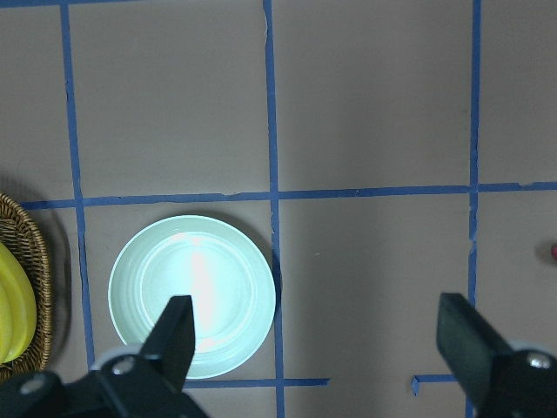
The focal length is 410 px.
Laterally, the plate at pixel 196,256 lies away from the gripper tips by 12.6 centimetres left.
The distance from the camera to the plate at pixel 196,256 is 48.9 centimetres.
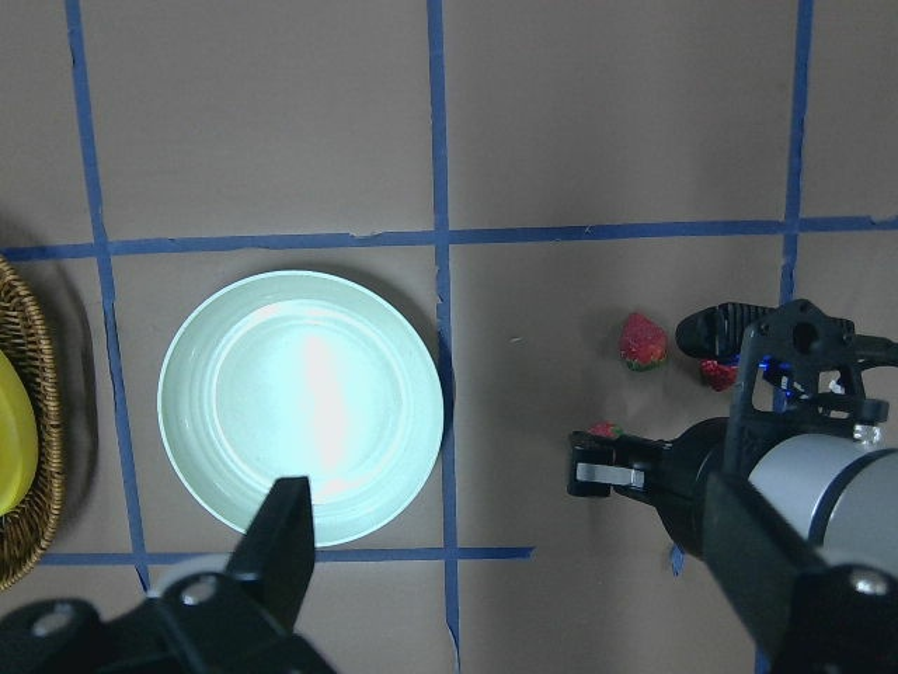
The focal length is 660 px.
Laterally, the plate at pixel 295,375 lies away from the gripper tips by 13.5 centimetres left.
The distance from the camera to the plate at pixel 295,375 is 46.3 centimetres.
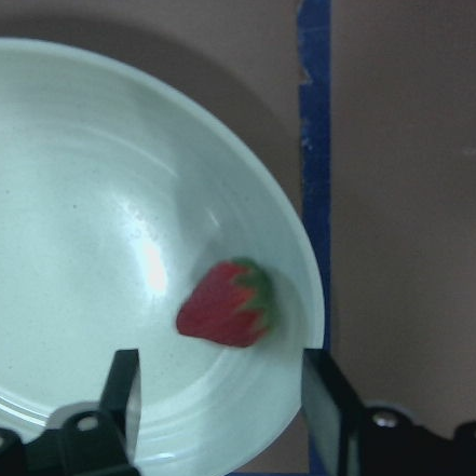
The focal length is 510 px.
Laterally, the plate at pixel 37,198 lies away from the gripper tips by 6.6 centimetres left.
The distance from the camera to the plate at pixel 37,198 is 18.3 centimetres.
